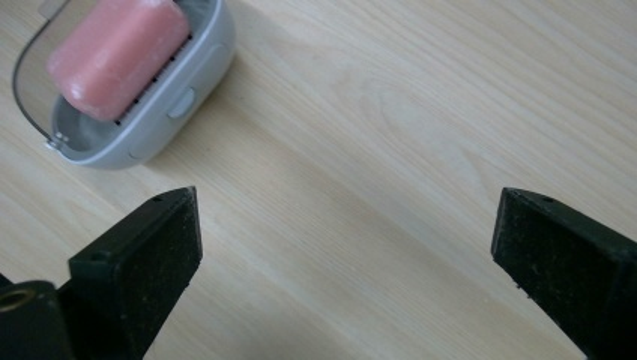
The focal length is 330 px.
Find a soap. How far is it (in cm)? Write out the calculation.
Pixel: (116, 48)
Edge pixels: (84, 19), (151, 78)
Size in the image = √((151 - 84)² + (78 - 19)²) = 89 px
Real size ≈ 4.6 cm
Depth = focal length · real size / size in the image = 330 · 4.6 / 89 = 17.1 cm
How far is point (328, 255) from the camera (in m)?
0.220
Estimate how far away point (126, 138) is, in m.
0.179
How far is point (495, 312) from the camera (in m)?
0.216
